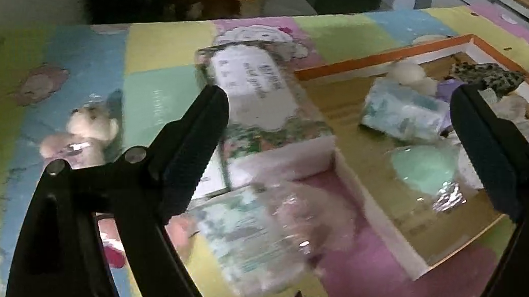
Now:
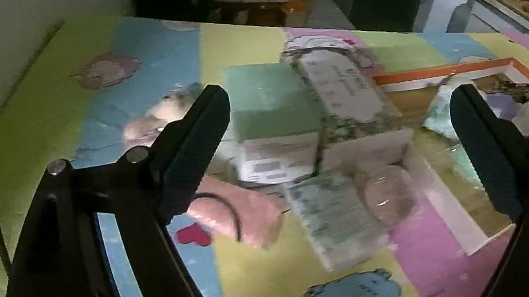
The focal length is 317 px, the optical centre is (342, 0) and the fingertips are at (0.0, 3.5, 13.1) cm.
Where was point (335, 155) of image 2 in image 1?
[243, 170]
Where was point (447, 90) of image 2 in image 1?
[382, 83]
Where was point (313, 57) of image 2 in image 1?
[226, 55]
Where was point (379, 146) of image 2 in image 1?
[296, 157]
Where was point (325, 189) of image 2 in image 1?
[233, 208]
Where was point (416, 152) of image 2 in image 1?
[343, 160]
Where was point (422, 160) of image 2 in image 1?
[349, 169]
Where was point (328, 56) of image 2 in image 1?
[243, 52]
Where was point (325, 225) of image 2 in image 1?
[232, 251]
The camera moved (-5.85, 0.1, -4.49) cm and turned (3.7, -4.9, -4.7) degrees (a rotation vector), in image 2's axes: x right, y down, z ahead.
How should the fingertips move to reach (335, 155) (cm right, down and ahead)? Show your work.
Same point in image 1: (243, 170)
Lens distortion: too large to triangulate
Depth ≈ 23.2 cm
Right of the camera ≈ -0.6 cm
Down from the camera ≈ 12.4 cm
Offset = (right, down, depth) - fingertips = (-0.6, 12.4, 23.2) - (0.0, 3.5, 13.1) = (-0.6, 8.9, 10.1) cm
Between the fingers? no
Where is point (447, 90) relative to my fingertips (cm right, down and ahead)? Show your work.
Same point in image 1: (382, 83)
Lens distortion: too large to triangulate
Depth ≈ 31.8 cm
Right of the camera ≈ 11.3 cm
Down from the camera ≈ 9.6 cm
Offset = (right, down, depth) - fingertips = (11.3, 9.6, 31.8) - (0.0, 3.5, 13.1) = (11.3, 6.1, 18.7) cm
Between the fingers? no
